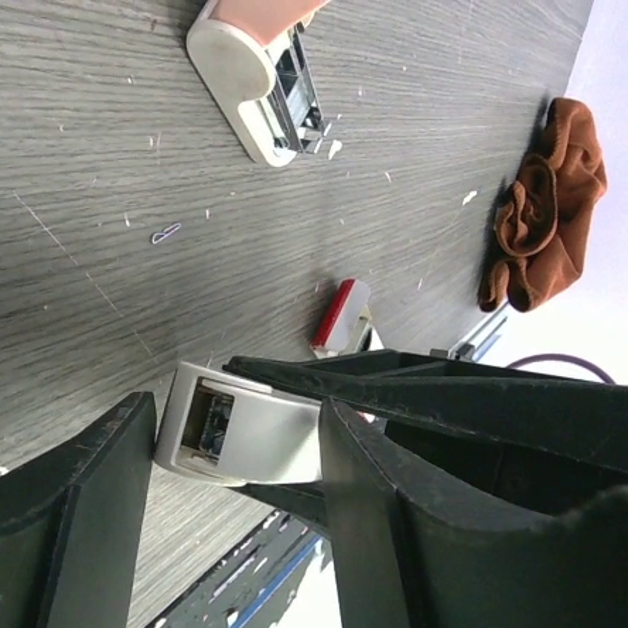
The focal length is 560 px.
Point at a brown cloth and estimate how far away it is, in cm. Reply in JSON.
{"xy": [543, 225], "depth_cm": 51.0}
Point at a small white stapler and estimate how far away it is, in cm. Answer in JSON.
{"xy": [245, 45], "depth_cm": 13.6}
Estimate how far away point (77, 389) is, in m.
0.16
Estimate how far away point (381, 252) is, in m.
0.31
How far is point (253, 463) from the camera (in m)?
0.13
